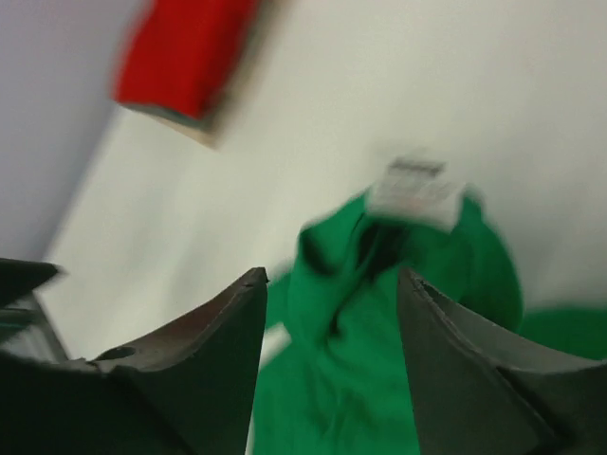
(1) How far does pixel 497,400 lie from the point of view of this shot?
A: 28 centimeters
B: 7 centimeters
C: 58 centimeters
D: 14 centimeters
Solution: B
(2) Which has more distance from the camera: pixel 497,168 or pixel 79,324?
A: pixel 497,168
B: pixel 79,324
Solution: B
(3) Estimate depth: pixel 593,183.
A: 40 centimeters
B: 26 centimeters
C: 18 centimeters
Solution: B
(4) distance from pixel 497,168 to pixel 606,139?
A: 7 centimeters
B: 4 centimeters
Solution: A
(5) For this image, determine the depth of pixel 606,139.
A: 27 centimeters
B: 50 centimeters
C: 95 centimeters
D: 179 centimeters
Solution: A
(6) Determine the distance from pixel 112,285 to pixel 593,183.
A: 203 centimeters
B: 378 centimeters
C: 59 centimeters
D: 109 centimeters
Solution: C
(7) Not the pixel distance, the real one: how far is pixel 229,69 from pixel 497,400?
A: 50 centimeters
B: 82 centimeters
Solution: A
(8) which one is more distant pixel 229,69 or pixel 112,285
A: pixel 112,285
B: pixel 229,69
Solution: A
